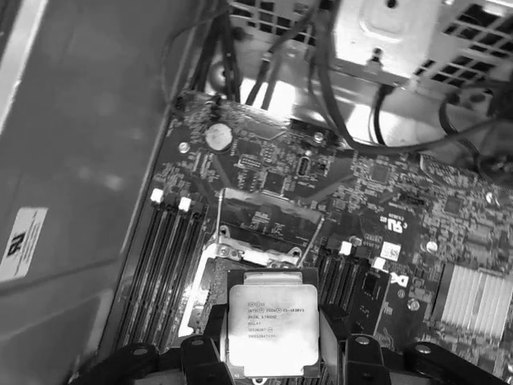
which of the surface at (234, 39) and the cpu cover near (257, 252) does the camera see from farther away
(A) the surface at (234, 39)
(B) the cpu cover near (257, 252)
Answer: A
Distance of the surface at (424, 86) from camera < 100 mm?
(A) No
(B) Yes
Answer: A
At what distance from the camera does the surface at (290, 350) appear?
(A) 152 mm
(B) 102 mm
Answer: A
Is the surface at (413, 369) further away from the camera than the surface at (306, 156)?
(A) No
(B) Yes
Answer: A
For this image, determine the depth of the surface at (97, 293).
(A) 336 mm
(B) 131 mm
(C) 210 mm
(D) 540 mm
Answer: C
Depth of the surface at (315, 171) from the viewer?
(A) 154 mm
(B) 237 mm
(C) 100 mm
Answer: B
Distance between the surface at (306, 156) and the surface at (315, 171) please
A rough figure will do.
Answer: 18 mm.
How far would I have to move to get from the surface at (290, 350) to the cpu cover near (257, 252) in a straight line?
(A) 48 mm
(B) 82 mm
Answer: B
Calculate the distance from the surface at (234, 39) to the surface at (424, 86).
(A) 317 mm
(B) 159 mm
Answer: B
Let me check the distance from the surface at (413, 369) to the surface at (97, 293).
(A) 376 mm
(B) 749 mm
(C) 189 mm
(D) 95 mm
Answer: C
